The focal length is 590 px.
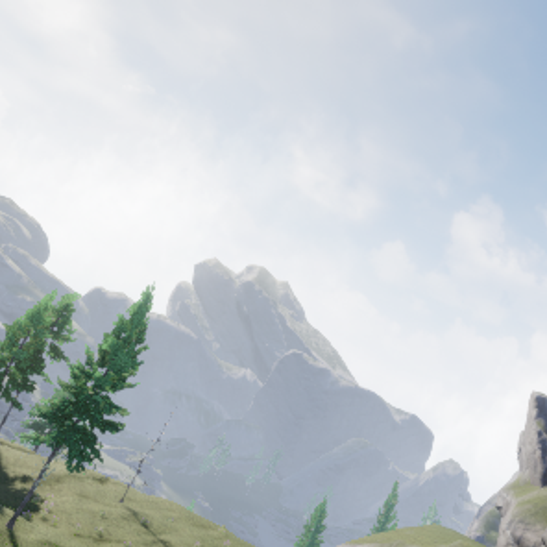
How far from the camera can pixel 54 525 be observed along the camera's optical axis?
1674 inches

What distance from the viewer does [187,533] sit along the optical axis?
49.9 metres

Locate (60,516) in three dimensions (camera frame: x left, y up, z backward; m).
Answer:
(13.93, -16.91, -44.43)

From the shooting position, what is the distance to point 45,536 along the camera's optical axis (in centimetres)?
3776

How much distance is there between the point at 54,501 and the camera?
155 feet

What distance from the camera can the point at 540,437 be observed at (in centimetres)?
6780

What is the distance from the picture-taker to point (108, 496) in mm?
53032

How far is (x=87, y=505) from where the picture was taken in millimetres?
48846

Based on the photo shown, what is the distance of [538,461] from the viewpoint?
66.3 metres

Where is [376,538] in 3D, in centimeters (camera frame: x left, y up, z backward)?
(-1056, -2622, -5703)

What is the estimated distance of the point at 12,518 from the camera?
36.5 m

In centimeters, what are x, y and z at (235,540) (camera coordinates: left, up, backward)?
(258, -2314, -5239)
